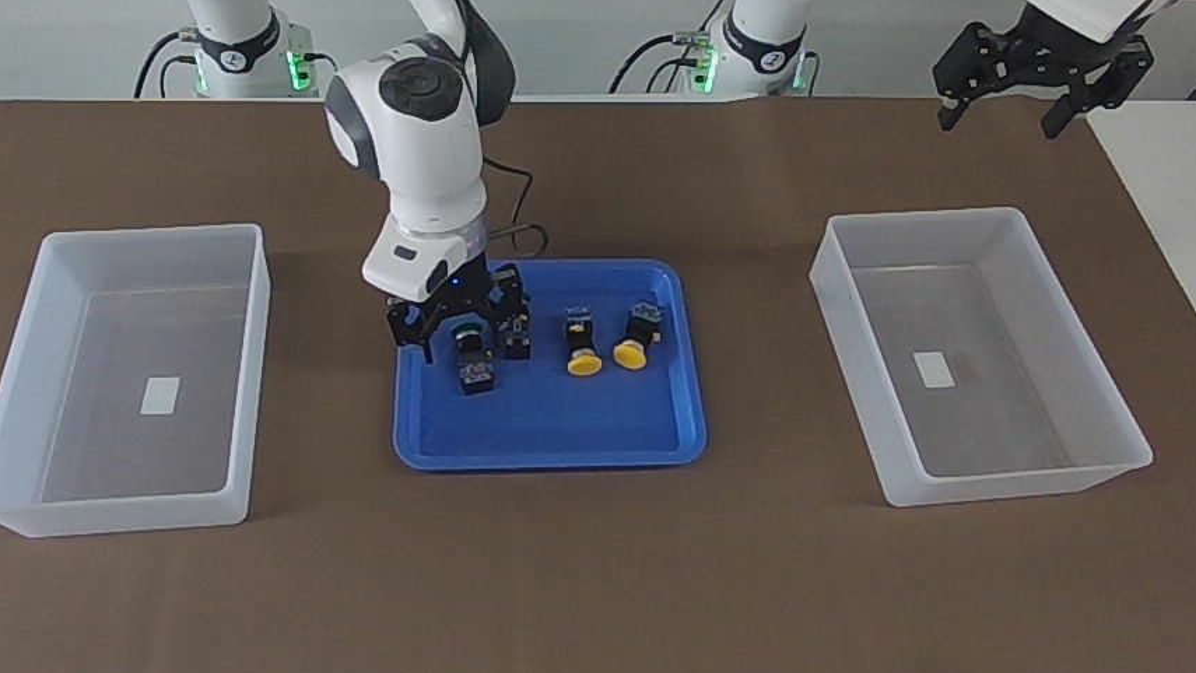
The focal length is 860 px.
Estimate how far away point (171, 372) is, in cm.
97.3
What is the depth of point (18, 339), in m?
0.889
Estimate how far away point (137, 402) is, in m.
0.951
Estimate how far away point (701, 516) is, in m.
0.892
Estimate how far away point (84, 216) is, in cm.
110.3
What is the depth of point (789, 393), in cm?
97.7
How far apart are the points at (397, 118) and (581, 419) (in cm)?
42.7
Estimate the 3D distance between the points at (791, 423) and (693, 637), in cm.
26.3
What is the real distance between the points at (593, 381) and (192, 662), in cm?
49.0
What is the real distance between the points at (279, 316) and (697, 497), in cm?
52.0
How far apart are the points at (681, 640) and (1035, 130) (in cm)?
90.3
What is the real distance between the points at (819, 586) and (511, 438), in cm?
34.3
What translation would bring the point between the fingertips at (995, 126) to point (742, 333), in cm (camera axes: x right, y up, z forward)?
-15.1, -20.3, 26.7
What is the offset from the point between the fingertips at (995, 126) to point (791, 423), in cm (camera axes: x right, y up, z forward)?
-11.4, -29.8, 20.1
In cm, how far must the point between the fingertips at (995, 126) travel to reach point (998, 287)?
38.7
